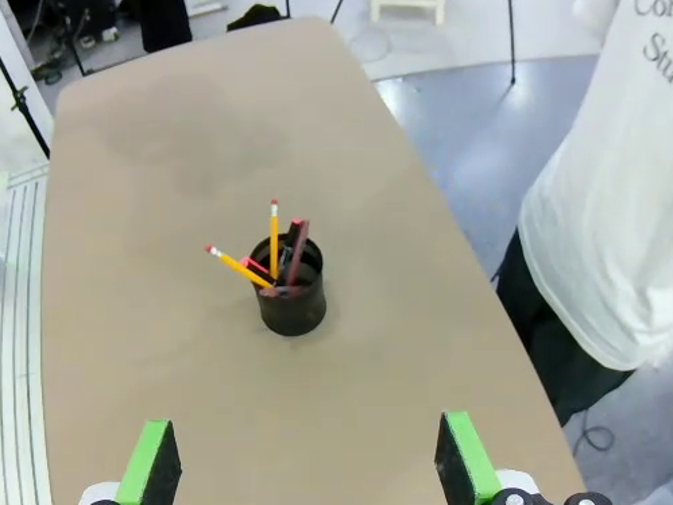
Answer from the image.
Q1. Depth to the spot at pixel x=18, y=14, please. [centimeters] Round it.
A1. 271

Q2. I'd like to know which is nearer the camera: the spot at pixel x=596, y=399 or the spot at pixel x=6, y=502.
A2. spot at pixel x=6, y=502

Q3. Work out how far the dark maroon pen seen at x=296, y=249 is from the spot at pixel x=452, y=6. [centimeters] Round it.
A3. 294

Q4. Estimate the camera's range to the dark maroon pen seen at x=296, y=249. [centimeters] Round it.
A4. 52

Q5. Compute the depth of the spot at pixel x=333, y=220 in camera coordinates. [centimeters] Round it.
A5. 68

